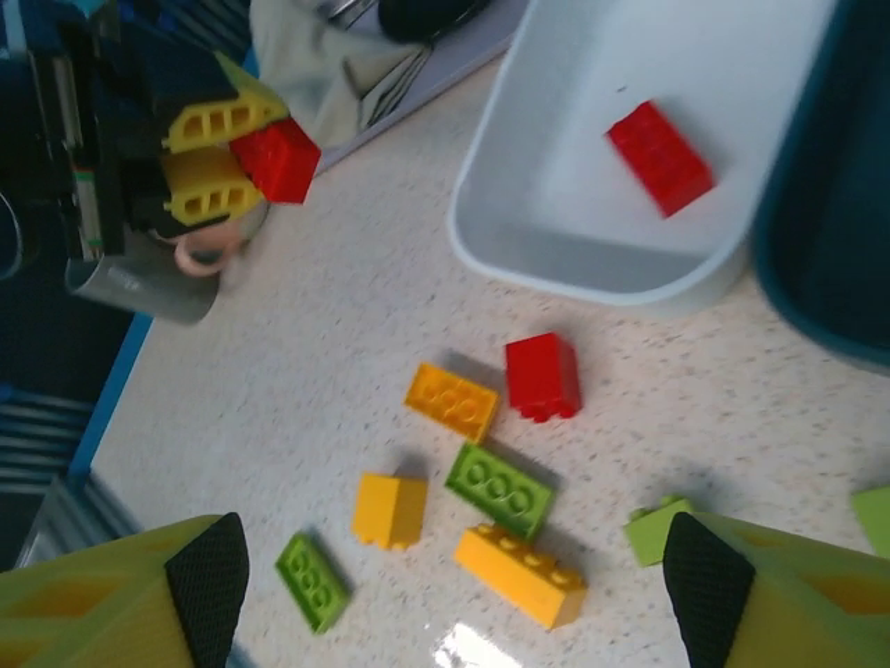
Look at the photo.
Operator here: in the gripper camera, should I jog up or down to aim at the yellow brick located at (548, 592)?
a) up
b) down

b

Check whether the green lego located at (647, 529) sits less than 10 cm away from the jaw tips.
a) No
b) Yes

a

Tell me which way, left or right, the TCP should go for the green brick located at (515, 500).
a) right
b) left

a

